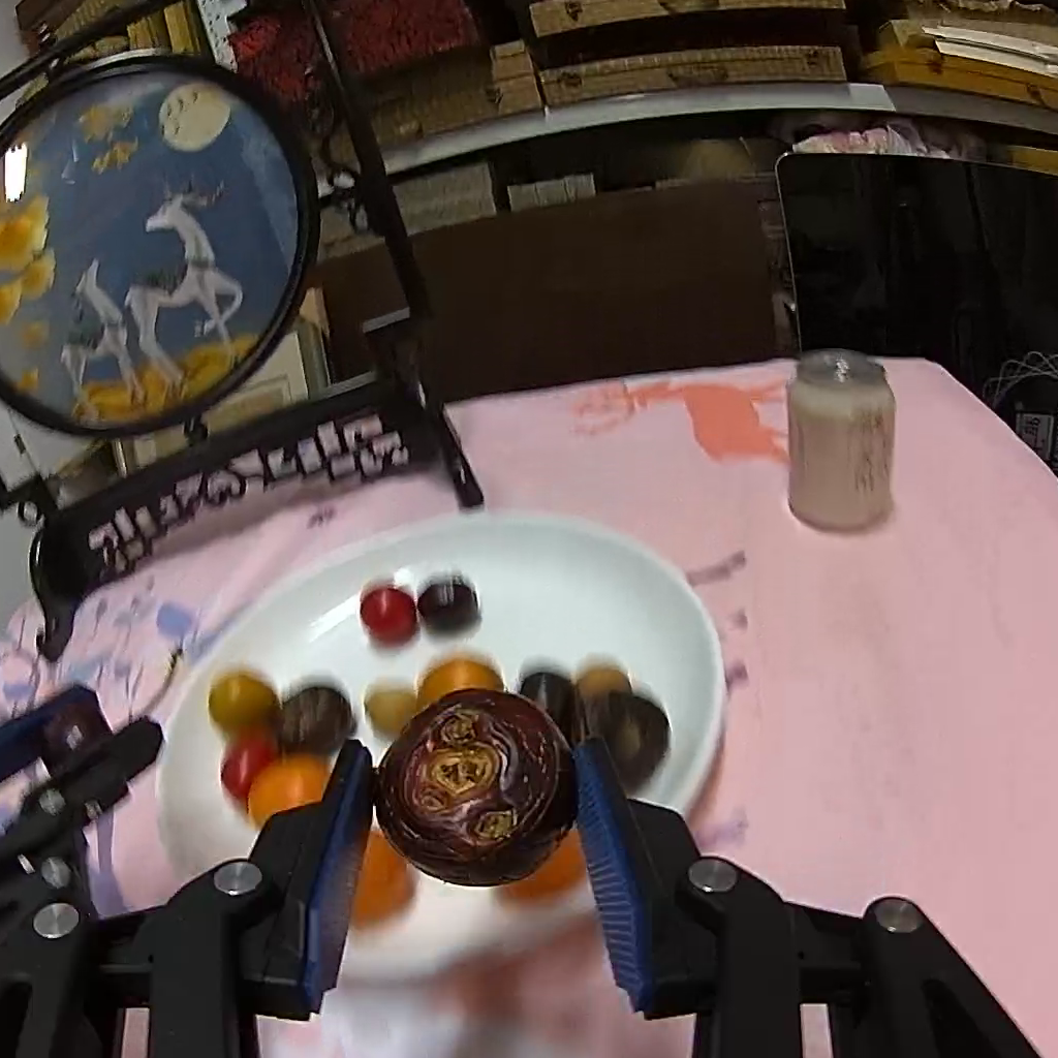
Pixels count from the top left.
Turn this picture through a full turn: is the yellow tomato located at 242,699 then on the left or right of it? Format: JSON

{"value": "left"}

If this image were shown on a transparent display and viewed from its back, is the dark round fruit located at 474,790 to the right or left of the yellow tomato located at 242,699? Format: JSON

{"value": "left"}

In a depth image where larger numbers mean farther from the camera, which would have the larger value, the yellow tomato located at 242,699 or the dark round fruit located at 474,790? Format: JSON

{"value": "the yellow tomato"}

